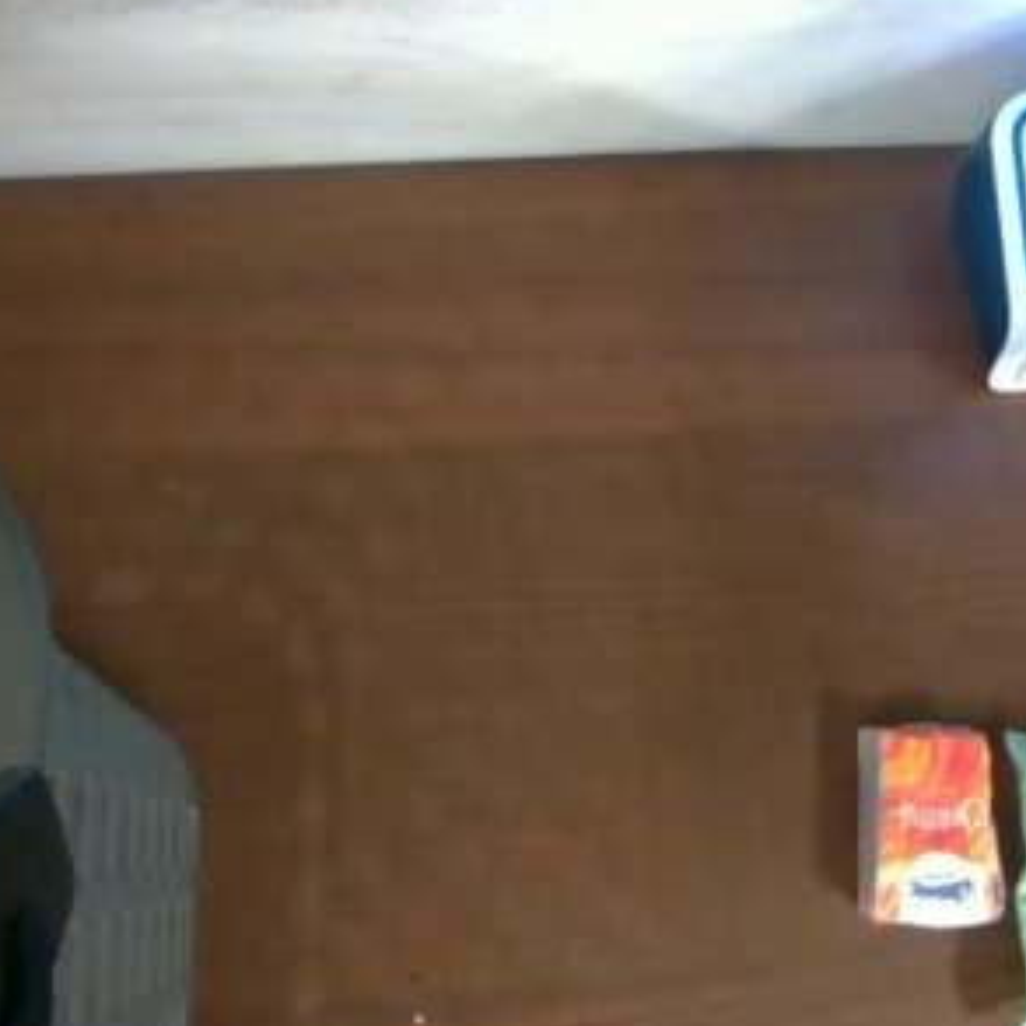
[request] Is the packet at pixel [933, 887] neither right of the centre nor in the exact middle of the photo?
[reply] no
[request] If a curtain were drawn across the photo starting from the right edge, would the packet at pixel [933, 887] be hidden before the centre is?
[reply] yes
